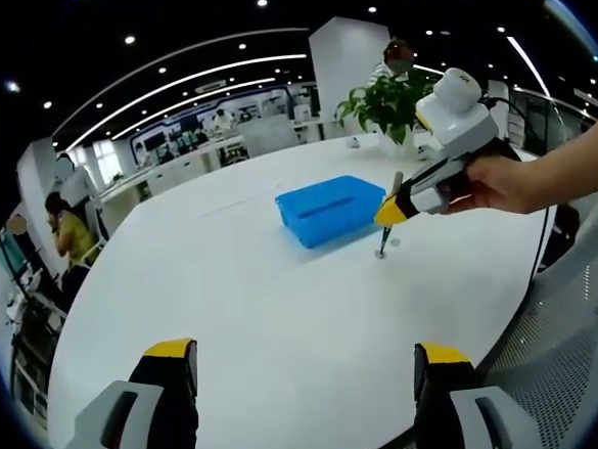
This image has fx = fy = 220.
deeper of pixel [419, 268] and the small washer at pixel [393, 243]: small washer at pixel [393, 243]
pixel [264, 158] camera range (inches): 40.1
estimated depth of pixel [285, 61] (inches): 165.2
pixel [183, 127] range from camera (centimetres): 433.7
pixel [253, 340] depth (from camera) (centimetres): 21.1
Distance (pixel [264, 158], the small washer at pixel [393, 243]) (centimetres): 85.7
